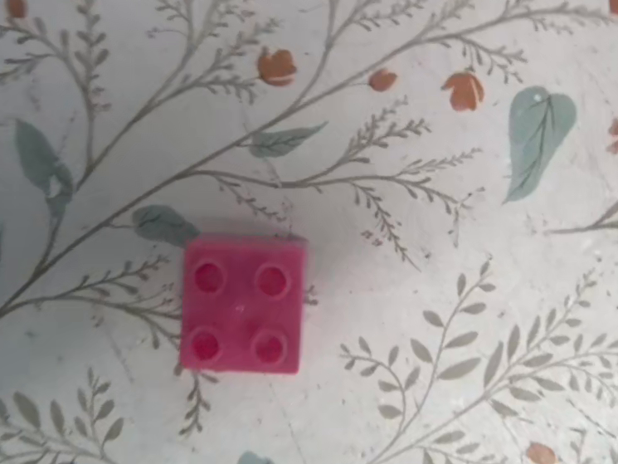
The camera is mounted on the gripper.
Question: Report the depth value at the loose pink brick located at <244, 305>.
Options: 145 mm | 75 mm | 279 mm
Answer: 145 mm

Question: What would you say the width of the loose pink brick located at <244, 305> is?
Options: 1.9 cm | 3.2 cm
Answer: 3.2 cm

